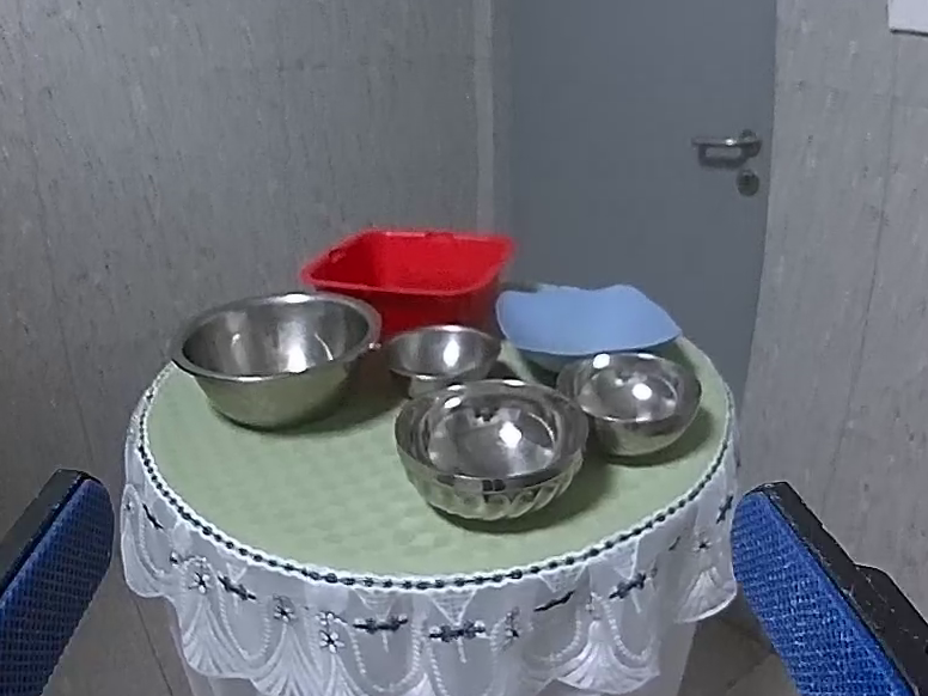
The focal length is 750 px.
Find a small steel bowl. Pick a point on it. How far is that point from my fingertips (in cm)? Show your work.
Where the fingertips would meet: pixel (423, 452), depth ≈ 13.1 cm
Small steel bowl: pixel (440, 355), depth ≈ 95.6 cm
Forward = object depth − fingertip depth = 95.6 − 13.1 = 82.5 cm
Right of the fingertips ≈ 2.1 cm
Down from the fingertips ≈ 9.1 cm
Distance = √(forward² + right² + down²) = √(82.5² + 2.1² + 9.1²) = 83.0 cm
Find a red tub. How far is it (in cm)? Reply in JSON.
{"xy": [410, 264], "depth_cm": 134.1}
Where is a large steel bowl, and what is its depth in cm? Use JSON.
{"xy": [276, 349], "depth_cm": 103.3}
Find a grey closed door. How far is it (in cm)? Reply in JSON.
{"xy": [635, 10], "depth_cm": 183.2}
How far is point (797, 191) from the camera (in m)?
1.443
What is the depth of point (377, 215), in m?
2.285
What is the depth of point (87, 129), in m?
1.801
